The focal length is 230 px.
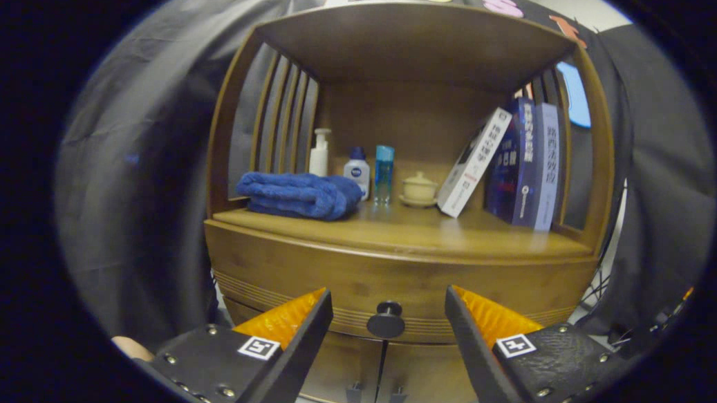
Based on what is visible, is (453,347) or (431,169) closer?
(453,347)

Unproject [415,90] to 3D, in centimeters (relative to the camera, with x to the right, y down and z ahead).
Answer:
(13.7, -33.7, 51.5)

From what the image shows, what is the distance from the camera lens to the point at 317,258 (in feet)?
0.743

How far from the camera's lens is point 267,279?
0.805ft

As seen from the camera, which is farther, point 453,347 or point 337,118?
point 337,118

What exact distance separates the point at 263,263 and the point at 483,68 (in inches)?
22.61

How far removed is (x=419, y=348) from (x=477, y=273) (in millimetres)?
125

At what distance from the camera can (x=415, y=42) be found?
1.039ft

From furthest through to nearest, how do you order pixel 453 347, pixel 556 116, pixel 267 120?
pixel 267 120 → pixel 556 116 → pixel 453 347

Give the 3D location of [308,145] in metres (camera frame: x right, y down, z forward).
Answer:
(-0.131, -0.163, 0.557)

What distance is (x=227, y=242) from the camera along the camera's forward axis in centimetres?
25.9

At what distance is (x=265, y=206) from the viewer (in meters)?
0.321

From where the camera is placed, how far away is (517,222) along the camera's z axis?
316 millimetres

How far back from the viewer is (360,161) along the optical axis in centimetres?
50.1

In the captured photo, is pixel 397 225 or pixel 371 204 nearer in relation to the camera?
pixel 397 225

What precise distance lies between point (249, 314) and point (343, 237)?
20.2 centimetres

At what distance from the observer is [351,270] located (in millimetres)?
218

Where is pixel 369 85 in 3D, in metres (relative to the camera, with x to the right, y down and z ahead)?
(0.018, -0.361, 0.540)

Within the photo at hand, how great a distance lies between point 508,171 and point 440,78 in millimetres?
320

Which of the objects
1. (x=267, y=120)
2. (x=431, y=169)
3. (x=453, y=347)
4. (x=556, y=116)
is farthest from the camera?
(x=431, y=169)

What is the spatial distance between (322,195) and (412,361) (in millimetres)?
277

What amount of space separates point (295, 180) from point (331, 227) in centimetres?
9.7

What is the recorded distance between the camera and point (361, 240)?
24.0cm
